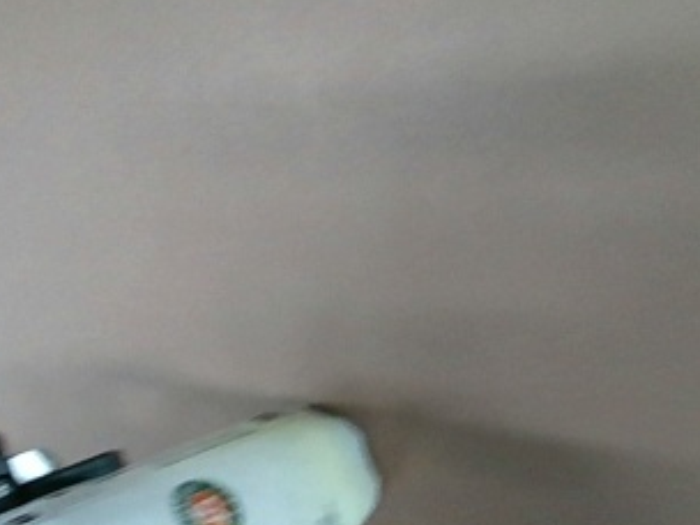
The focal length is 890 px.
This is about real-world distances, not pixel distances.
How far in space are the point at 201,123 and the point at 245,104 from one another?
29mm

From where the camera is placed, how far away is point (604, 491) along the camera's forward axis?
0.359m

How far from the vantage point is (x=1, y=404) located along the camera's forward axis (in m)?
0.584

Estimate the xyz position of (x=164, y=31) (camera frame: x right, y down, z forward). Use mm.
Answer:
(-91, -112, 440)

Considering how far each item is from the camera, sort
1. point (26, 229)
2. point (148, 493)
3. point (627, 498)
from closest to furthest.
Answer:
point (148, 493), point (627, 498), point (26, 229)

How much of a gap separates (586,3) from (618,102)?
0.119 ft

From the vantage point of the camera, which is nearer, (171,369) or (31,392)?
(171,369)

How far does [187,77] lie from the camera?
43.7cm

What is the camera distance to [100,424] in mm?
528

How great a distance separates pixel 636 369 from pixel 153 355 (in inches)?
10.32

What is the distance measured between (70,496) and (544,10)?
246 mm

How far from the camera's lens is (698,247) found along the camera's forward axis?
32.4 centimetres

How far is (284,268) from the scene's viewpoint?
0.426m

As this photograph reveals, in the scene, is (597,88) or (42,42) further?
(42,42)

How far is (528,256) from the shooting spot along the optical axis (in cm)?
35.9

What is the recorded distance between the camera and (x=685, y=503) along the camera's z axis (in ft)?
1.122

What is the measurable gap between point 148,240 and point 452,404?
18.9cm

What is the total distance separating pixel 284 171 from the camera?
0.416 metres

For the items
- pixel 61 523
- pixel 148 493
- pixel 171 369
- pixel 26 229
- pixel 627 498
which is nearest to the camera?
pixel 61 523

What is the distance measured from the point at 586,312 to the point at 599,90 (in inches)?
3.20

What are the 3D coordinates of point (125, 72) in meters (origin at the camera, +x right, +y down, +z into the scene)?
(-0.116, -0.097, 0.461)

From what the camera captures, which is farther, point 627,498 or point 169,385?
point 169,385

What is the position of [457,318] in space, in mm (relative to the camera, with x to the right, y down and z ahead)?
(44, 24, 381)
